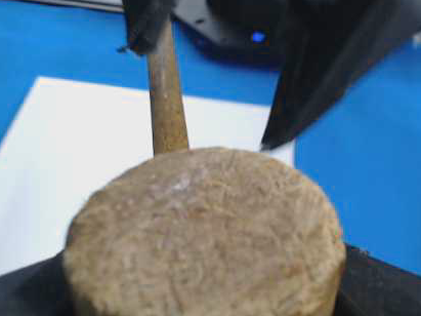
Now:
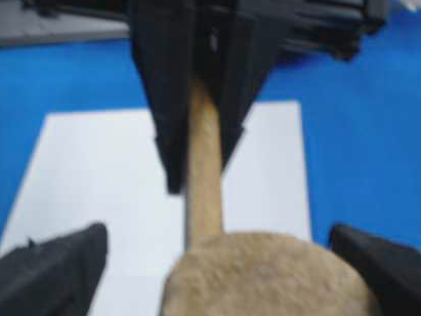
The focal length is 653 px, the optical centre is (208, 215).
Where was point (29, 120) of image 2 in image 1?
[17, 79]
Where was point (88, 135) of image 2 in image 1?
[77, 106]
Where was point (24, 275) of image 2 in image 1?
on the gripper
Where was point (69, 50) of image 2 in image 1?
[69, 15]
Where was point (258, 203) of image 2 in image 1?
hidden
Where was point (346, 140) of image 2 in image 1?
[335, 159]
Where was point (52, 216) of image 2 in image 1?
[28, 183]
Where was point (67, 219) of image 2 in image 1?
[42, 188]
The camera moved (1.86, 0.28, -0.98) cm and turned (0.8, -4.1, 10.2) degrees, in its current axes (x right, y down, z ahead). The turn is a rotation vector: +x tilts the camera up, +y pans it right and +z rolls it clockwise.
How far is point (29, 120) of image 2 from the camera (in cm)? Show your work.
Same point in image 1: (17, 79)
Lens distortion: small
Corrected for the turn = (17, 79) rotated by (-0.8, 4.1, -10.2) degrees = (47, 122)
Shift in x = 47 - 29 = 18 px
Pixels from centre = 47 - 208 = -161 px
Depth = (focal length * move right - pixels from centre * move ahead) / shift = (653 * 1.86 - (-161) * (-0.98)) / 18 = (1214.58 - 157.78) / 18 = 1056.8 / 18 = 58.7 cm
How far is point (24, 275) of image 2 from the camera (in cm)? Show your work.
Same point in image 1: it moves with the camera, so can't triangulate
Depth ≈ 11.9 cm
